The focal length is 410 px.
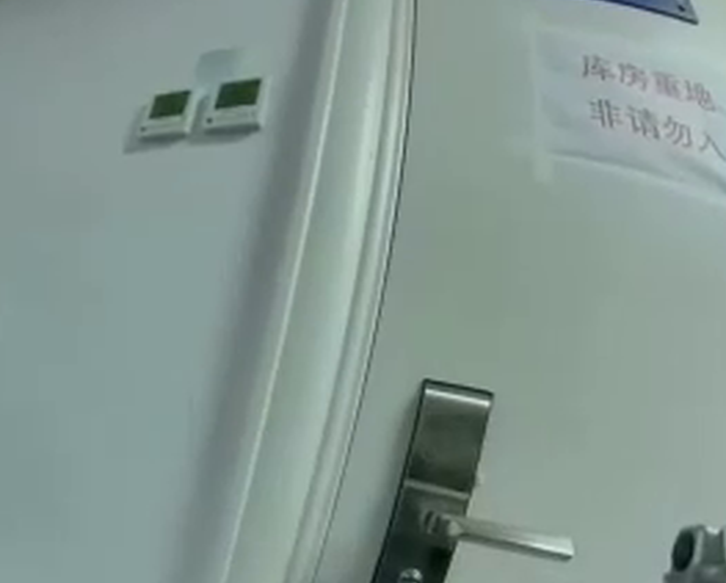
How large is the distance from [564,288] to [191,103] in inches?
21.11

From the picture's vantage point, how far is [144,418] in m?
0.438

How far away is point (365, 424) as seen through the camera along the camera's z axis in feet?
1.394

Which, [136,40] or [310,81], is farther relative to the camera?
[136,40]

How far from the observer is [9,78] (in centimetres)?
73.8

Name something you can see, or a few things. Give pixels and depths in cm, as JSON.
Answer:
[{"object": "lock plate", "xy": [440, 498], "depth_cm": 38.5}]

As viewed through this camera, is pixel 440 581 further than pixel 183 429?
No

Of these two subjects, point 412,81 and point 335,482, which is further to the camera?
point 412,81

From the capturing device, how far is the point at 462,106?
545 mm

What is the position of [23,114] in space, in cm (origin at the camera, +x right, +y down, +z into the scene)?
(-64.1, -41.9, 67.7)

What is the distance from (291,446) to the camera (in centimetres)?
40.5

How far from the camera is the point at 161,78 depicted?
2.059ft

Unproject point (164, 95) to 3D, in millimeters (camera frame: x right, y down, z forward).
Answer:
(-281, -323, 605)

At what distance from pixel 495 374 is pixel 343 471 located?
18.2cm

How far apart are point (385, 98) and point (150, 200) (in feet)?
1.102

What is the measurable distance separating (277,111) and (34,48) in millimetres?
722

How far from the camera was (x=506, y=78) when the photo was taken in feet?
1.819

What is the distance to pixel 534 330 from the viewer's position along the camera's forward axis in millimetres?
448
